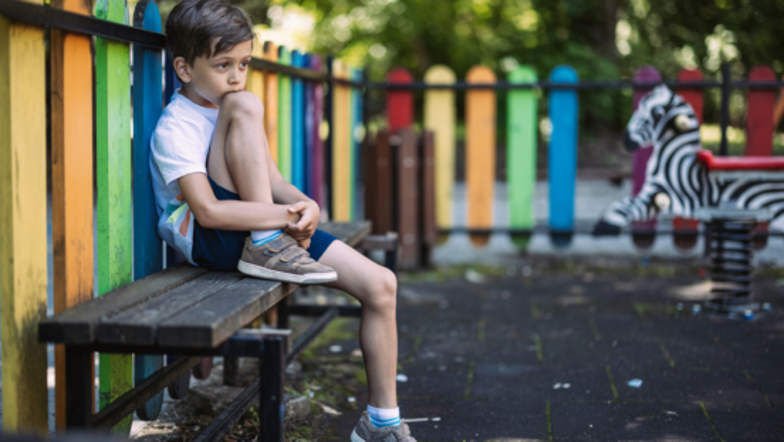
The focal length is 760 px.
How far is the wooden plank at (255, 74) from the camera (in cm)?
362.5
